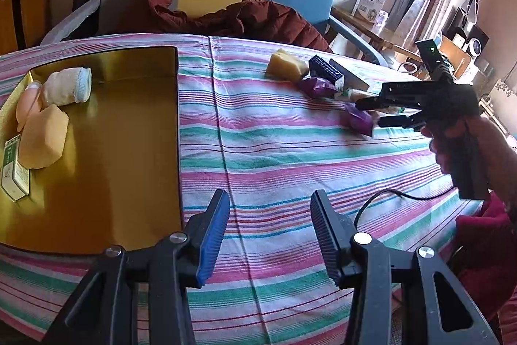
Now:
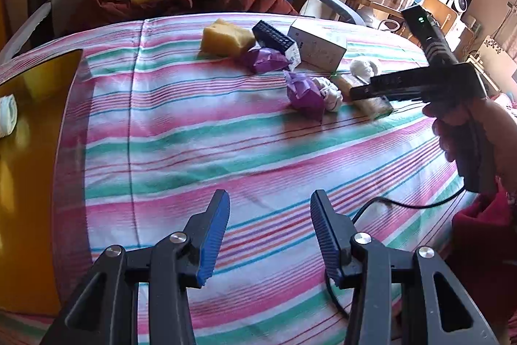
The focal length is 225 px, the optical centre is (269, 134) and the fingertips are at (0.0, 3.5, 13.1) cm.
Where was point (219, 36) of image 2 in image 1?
[283, 62]
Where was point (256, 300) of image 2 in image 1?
[307, 256]
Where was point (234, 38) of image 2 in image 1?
[296, 66]
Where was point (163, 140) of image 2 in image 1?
[248, 133]
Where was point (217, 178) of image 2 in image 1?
[293, 164]
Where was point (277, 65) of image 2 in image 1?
[328, 92]
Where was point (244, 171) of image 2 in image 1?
[312, 162]
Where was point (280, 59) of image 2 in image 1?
[332, 87]
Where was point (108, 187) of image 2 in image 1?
[203, 160]
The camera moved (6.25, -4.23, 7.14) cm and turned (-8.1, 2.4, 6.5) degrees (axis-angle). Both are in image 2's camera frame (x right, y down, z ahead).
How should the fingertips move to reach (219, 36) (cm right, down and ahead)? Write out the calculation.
Same point in image 1: (283, 62)
Lens distortion: too large to triangulate
Estimated depth ≈ 28.3 cm
Right of the camera ≈ -7.0 cm
Down from the camera ≈ -13.5 cm
Offset = (right, down, depth) − fingertips = (-7.0, -13.5, 28.3) − (0.0, 3.5, 13.1) = (-7.0, -17.0, 15.2) cm
Would closing now pinch that exact spot? no
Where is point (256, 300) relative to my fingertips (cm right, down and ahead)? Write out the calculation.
Same point in image 1: (307, 256)
Lens distortion: too large to triangulate
Estimated depth ≈ 12.8 cm
Right of the camera ≈ -0.9 cm
Down from the camera ≈ 11.9 cm
Offset = (right, down, depth) − fingertips = (-0.9, 11.9, 12.8) − (0.0, 3.5, 13.1) = (-0.9, 8.4, -0.3) cm
Would closing now pinch that exact spot? no
